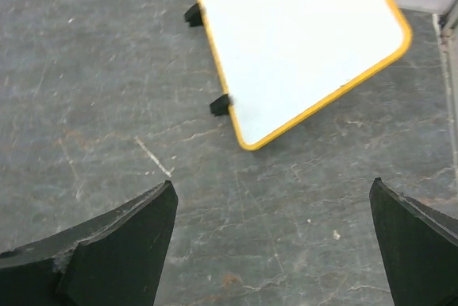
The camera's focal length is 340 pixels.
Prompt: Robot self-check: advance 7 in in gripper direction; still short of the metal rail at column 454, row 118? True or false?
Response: true

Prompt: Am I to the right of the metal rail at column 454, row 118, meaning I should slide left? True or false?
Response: false

